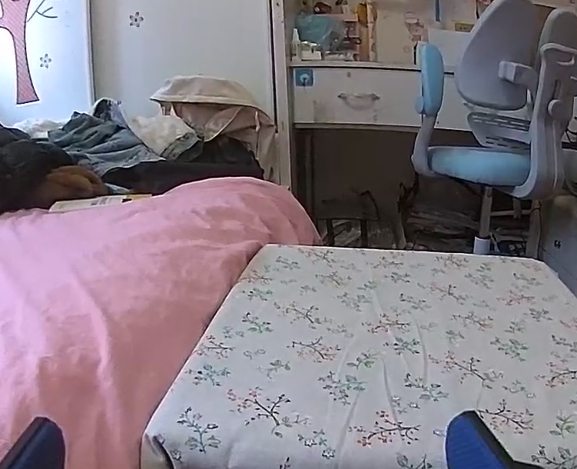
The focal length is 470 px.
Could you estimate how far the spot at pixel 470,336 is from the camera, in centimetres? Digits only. 50
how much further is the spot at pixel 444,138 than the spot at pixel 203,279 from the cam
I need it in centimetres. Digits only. 74
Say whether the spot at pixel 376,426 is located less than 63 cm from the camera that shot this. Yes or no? Yes
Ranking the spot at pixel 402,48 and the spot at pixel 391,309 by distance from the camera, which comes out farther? spot at pixel 402,48
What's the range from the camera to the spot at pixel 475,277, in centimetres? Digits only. 67
